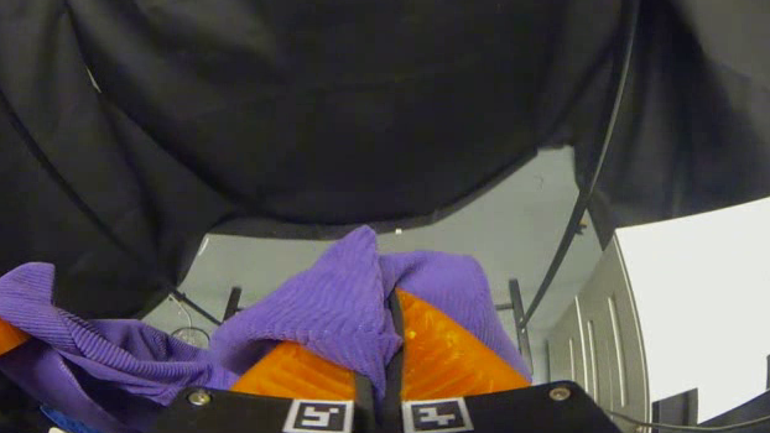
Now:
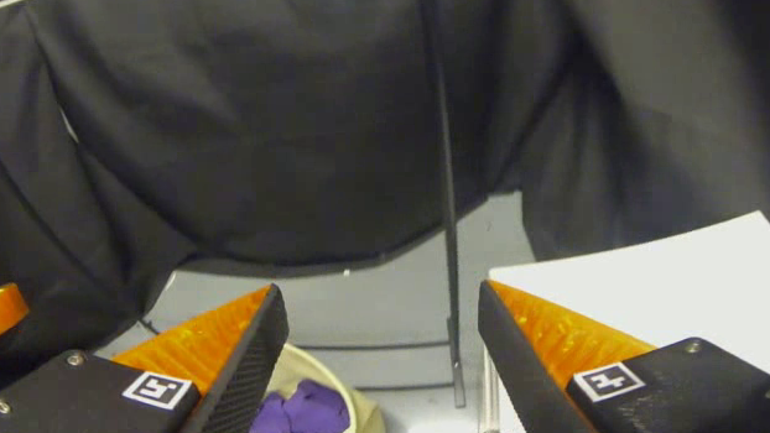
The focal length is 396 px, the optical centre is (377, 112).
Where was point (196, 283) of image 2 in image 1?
[233, 248]
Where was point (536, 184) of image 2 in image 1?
[593, 140]
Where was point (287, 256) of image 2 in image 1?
[335, 215]
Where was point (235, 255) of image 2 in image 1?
[277, 214]
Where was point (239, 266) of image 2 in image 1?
[281, 227]
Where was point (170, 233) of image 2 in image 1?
[205, 192]
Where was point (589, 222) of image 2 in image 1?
[649, 182]
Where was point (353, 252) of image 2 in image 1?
[406, 210]
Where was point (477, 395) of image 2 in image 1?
[542, 361]
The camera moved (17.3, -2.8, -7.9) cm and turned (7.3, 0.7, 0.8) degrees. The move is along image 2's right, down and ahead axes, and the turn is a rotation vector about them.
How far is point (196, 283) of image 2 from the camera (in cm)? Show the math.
Match in image 1: (233, 248)
Lens distortion: too large to triangulate
Estimated depth ≈ 134.6 cm
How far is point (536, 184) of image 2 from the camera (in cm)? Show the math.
Match in image 1: (593, 140)
Lens distortion: too large to triangulate
Estimated depth ≈ 128.4 cm
